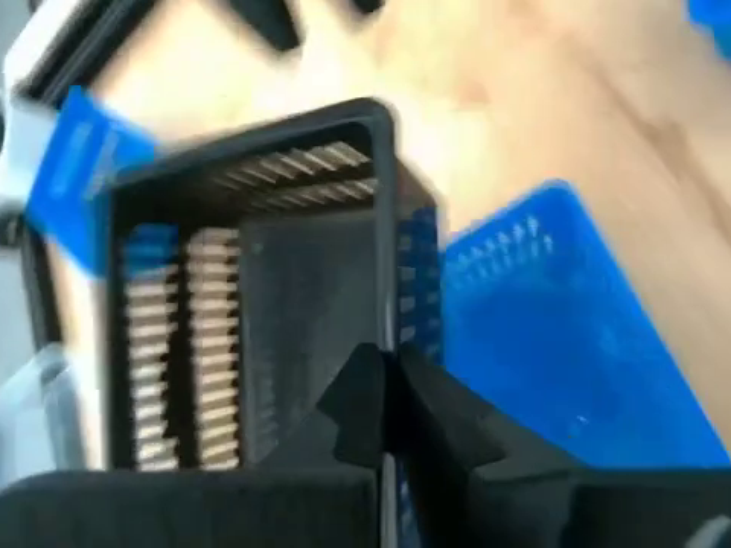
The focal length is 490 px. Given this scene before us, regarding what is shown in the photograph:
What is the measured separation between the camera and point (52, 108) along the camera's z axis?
0.515m

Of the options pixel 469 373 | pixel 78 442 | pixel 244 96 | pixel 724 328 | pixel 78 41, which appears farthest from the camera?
pixel 78 41

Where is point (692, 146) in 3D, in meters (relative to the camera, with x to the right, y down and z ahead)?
(0.145, -0.057, 0.222)

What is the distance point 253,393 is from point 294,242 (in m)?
0.058

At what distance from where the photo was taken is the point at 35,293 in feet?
1.605

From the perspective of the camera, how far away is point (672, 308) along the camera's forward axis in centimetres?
21.9

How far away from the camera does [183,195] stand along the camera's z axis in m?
0.163

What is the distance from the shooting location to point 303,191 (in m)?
0.154

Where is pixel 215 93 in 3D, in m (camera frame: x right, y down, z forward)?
(-0.123, -0.148, 0.402)

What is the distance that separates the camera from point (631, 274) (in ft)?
0.749

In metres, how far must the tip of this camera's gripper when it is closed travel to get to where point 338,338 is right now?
0.058

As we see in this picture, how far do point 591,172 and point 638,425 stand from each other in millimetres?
119

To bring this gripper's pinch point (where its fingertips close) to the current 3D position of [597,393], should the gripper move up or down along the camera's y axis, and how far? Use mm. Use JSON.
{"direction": "down", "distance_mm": 35}

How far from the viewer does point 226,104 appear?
1.290ft

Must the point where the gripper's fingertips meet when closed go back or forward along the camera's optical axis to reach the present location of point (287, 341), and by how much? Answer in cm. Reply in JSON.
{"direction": "forward", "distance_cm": 6.6}

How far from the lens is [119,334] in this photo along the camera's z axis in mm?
153

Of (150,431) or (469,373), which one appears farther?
(469,373)

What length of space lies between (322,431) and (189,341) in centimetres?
12.1

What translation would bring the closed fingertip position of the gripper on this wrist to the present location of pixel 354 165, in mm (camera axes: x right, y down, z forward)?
(-10, -49, 21)

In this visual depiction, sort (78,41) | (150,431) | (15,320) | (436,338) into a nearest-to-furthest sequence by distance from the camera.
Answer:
1. (436,338)
2. (150,431)
3. (78,41)
4. (15,320)

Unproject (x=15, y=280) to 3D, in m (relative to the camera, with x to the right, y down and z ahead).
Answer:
(-1.572, 0.030, 2.155)

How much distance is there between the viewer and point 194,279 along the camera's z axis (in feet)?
0.576

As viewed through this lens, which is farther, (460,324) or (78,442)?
(78,442)

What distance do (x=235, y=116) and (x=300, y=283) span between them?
260 millimetres

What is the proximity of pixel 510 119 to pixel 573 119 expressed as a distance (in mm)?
32

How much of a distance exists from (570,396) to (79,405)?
0.386 metres

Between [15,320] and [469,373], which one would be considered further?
[15,320]
